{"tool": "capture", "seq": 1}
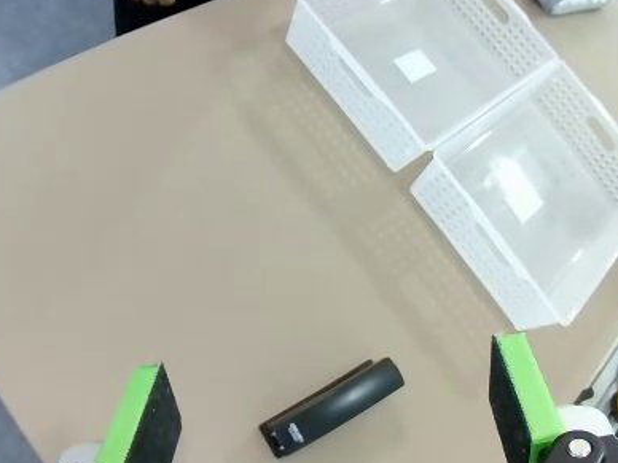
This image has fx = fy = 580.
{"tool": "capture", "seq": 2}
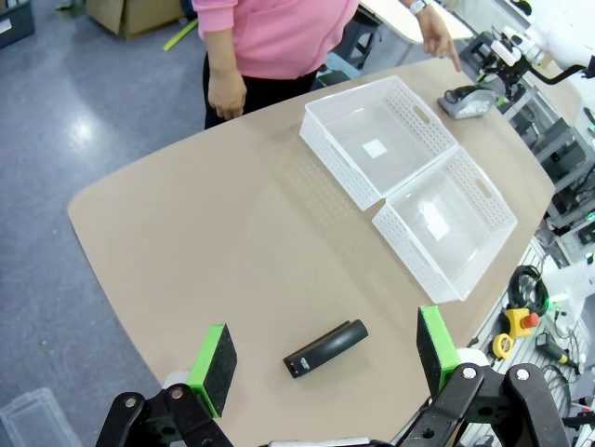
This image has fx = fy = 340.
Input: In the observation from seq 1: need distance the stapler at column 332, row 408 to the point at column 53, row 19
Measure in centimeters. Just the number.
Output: 157.2
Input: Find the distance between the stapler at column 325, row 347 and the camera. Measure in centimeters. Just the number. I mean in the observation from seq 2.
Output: 43.7
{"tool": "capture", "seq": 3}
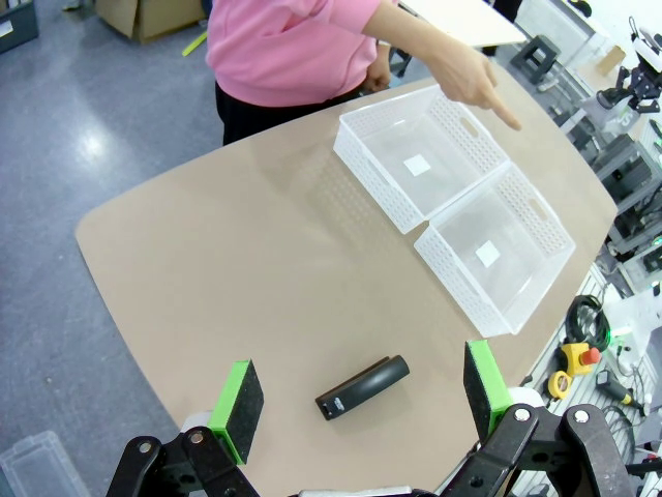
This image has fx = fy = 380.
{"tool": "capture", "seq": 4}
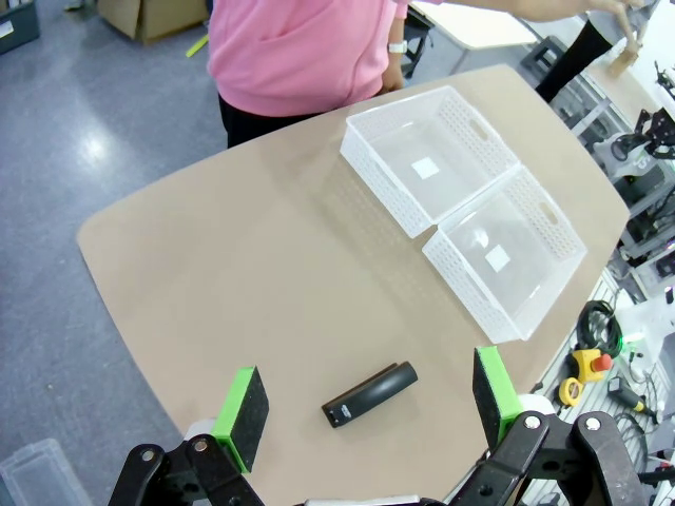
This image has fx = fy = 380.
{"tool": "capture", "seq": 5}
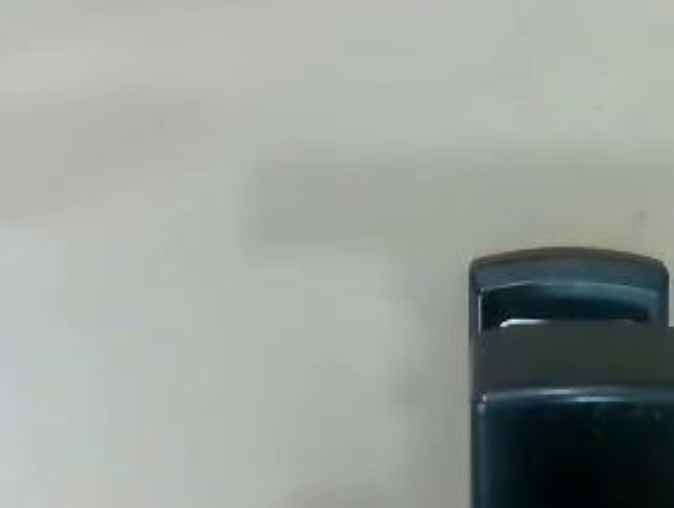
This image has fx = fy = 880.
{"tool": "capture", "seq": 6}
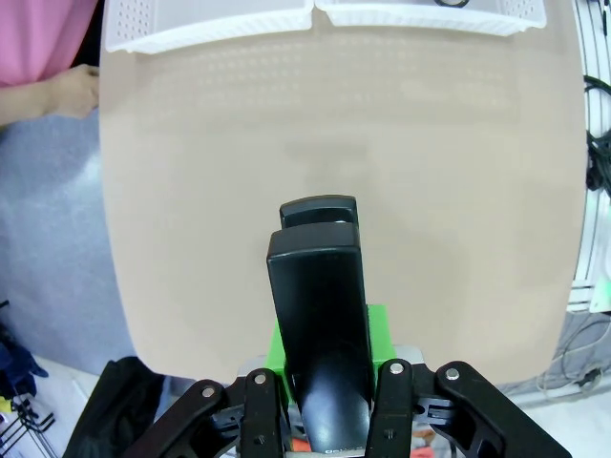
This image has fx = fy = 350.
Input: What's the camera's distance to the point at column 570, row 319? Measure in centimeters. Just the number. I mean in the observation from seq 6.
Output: 118.8
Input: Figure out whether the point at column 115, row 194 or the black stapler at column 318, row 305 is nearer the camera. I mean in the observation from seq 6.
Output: black stapler at column 318, row 305
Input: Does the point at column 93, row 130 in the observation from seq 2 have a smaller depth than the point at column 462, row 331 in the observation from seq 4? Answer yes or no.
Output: no
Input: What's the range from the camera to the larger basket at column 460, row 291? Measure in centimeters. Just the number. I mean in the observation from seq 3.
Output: 55.3
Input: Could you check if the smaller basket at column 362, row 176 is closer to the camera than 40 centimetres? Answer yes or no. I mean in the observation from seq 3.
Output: no
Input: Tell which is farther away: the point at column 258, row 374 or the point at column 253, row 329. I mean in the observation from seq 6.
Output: point at column 253, row 329
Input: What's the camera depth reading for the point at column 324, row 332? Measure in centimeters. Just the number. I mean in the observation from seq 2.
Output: 48.7
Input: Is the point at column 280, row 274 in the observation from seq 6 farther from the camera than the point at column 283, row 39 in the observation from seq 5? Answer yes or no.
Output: no
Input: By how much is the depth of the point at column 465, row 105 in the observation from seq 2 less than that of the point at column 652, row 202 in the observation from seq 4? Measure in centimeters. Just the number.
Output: 104.2
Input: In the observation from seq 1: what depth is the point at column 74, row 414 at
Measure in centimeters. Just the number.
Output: 41.2
